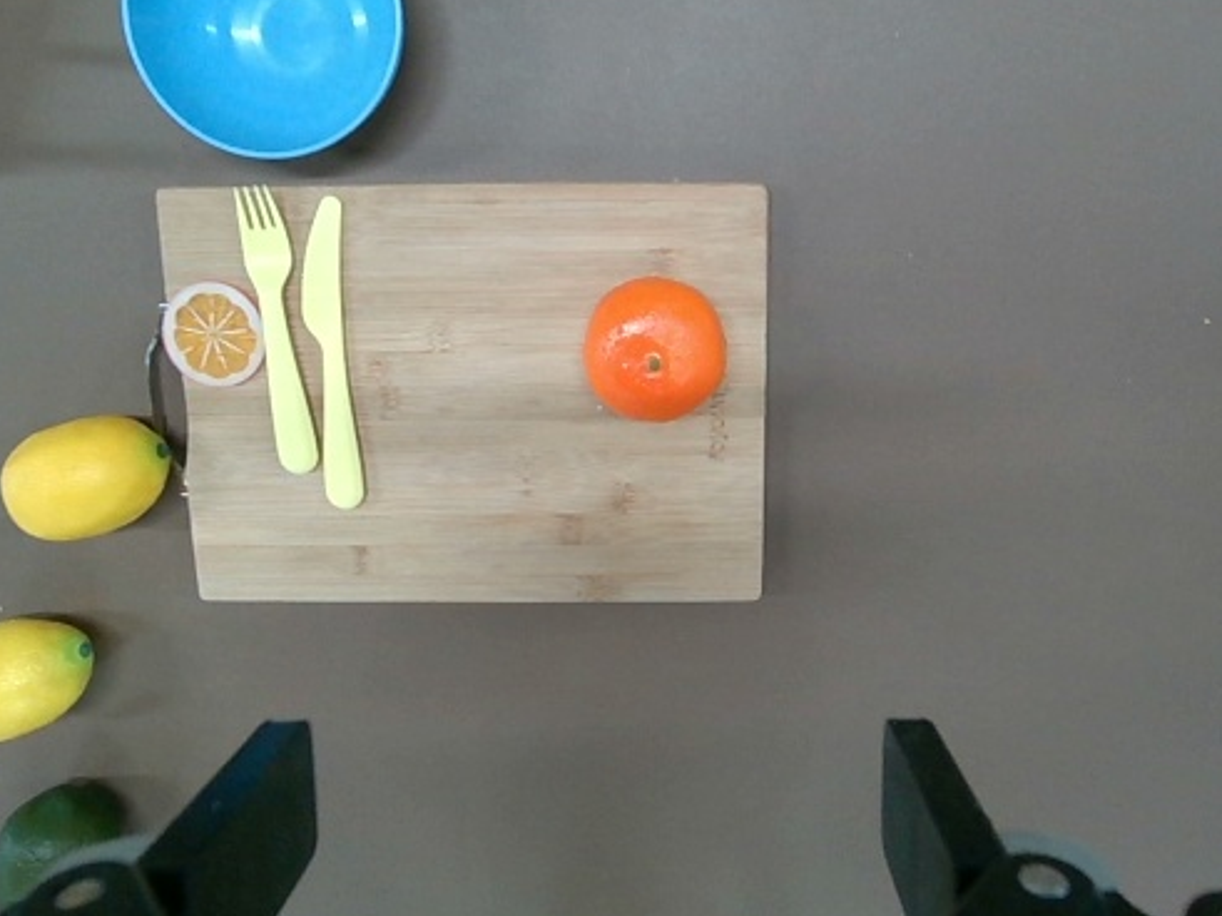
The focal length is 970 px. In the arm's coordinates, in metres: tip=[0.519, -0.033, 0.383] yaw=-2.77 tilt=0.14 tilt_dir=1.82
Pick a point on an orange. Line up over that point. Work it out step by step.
Orange: pixel (658, 339)
Where the gripper would land: (651, 357)
Error right in the picture ≈ 0.003 m
Error up in the picture ≈ 0.008 m
Picture right, in the arm's axes = (cos(yaw), sin(yaw)) = (cos(-2.77), sin(-2.77)) = (-0.932, -0.363)
Picture up, in the arm's axes = (-sin(yaw), cos(yaw)) = (0.363, -0.932)
Move = error right · picture right + error up · picture up = 0.003 · (-0.932, -0.363) + 0.008 · (0.363, -0.932) = (0.000, -0.009) m
New position = tip + move = (0.519, -0.033) + (0.000, -0.009) = (0.519, -0.042) m
Length of the move = √(0.000² + (-0.009)²) = 0.009 m
Lined up before moving (within 0.02 m)? 0.009 < 0.02, so yes
